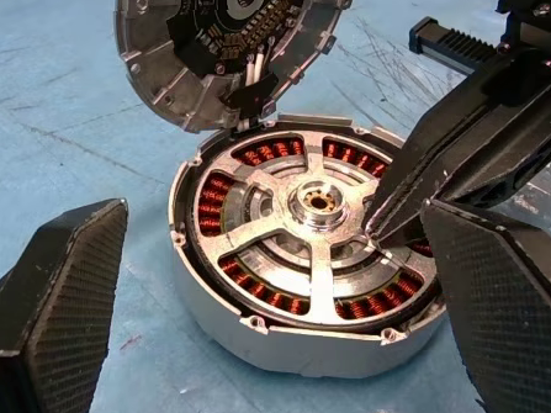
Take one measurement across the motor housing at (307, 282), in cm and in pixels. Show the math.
Real size ≈ 8.6 cm
Edges: (266, 121), (332, 376)
Apparent size = √((332 − 266)² + (376 − 121)²) = 263 px
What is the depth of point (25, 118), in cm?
21.8
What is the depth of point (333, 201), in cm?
14.9
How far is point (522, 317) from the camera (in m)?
0.072
